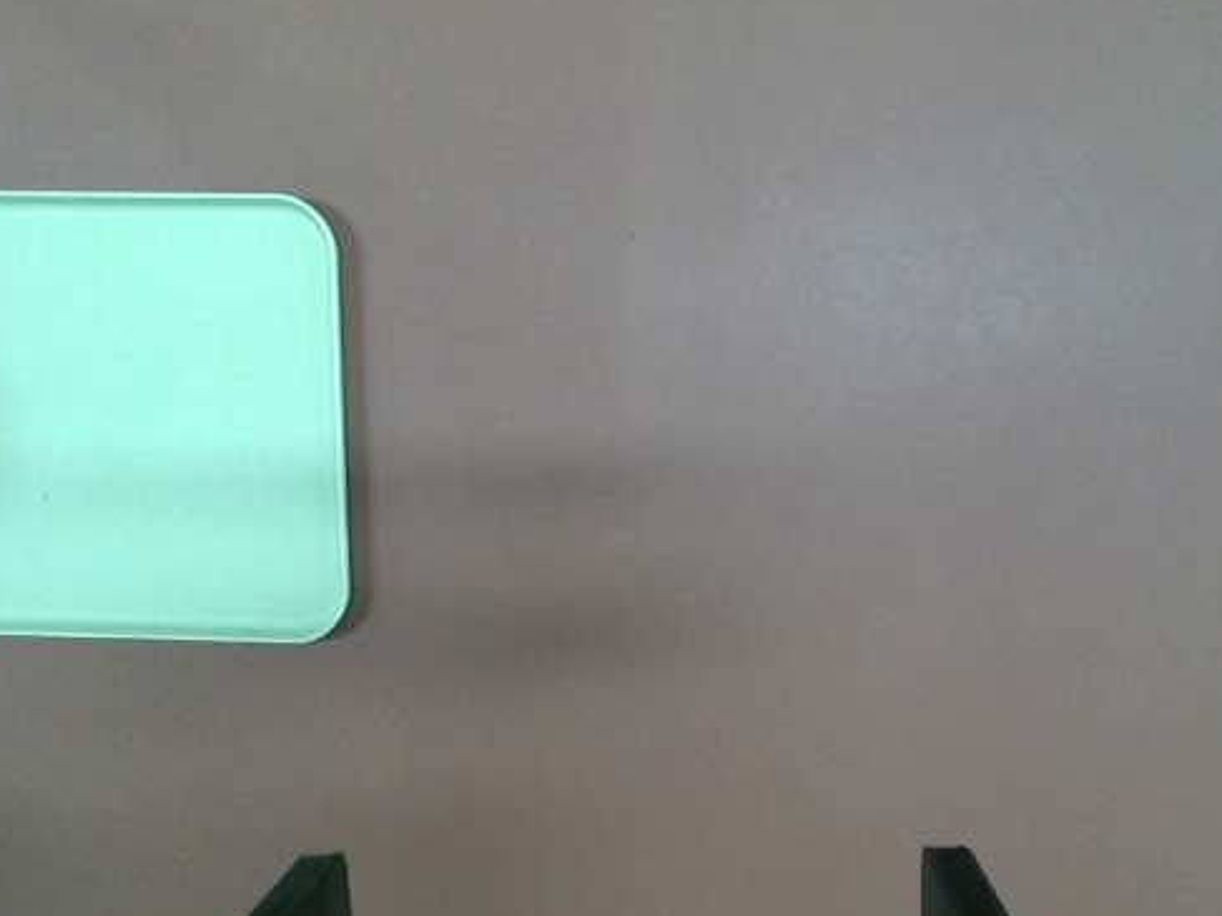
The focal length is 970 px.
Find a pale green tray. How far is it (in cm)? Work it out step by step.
Position in the image: (119, 382)
Edge pixels: (120, 194), (120, 636)
Size in pixels = 636 - 194 = 442 px
Physical size ≈ 26.7 cm
Depth = focal length · physical size / size in pixels = 970 · 26.7 / 442 = 58.6 cm
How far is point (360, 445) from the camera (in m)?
0.582
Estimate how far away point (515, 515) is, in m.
0.585
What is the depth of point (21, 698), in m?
0.616
